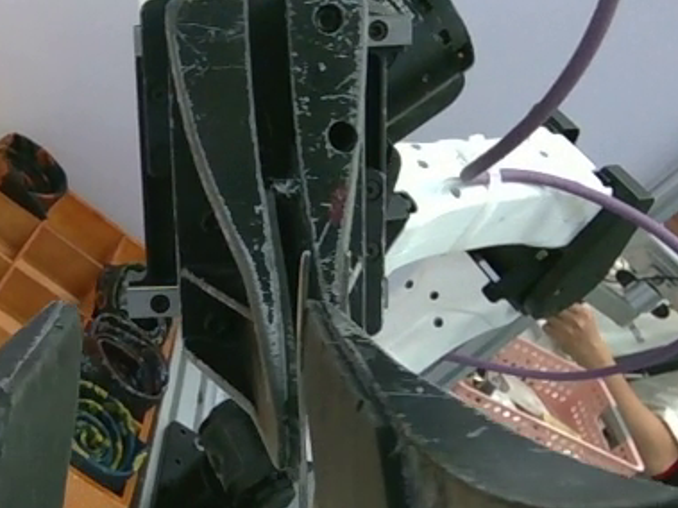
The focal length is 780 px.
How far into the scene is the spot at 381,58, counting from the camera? Estimated at 24 cm.
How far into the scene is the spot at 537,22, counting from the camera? Estimated at 81 cm.
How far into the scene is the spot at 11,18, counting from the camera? Estimated at 76 cm.
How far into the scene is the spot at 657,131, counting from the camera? Estimated at 88 cm.
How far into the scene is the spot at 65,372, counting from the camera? Estimated at 12 cm.
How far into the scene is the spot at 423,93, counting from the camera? Estimated at 32 cm.
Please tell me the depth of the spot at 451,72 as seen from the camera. 32 cm from the camera.
